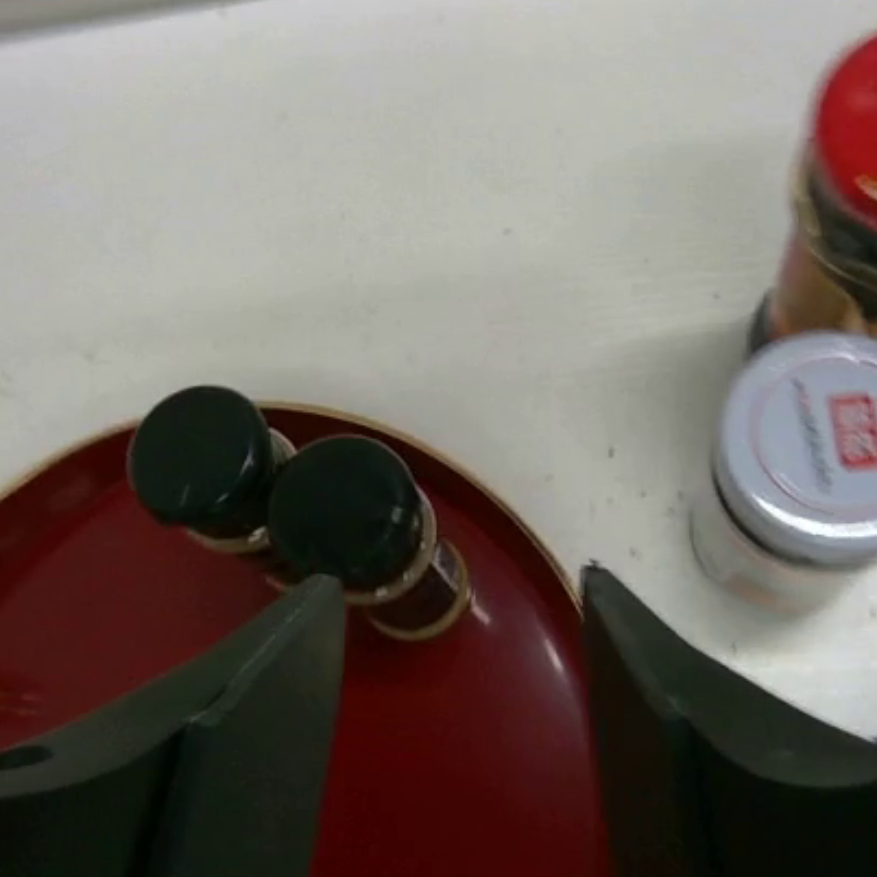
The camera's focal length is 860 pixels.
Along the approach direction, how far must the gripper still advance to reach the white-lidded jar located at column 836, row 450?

6.8 cm.

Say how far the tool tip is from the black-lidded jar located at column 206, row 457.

The gap is 11.4 cm.

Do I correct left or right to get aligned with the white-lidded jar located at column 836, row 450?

Should be right.

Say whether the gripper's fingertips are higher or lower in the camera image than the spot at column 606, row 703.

In the camera image, the gripper's fingertips appear higher than the spot at column 606, row 703.

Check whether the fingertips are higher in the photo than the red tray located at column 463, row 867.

Yes.

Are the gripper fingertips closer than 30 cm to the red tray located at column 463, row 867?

yes

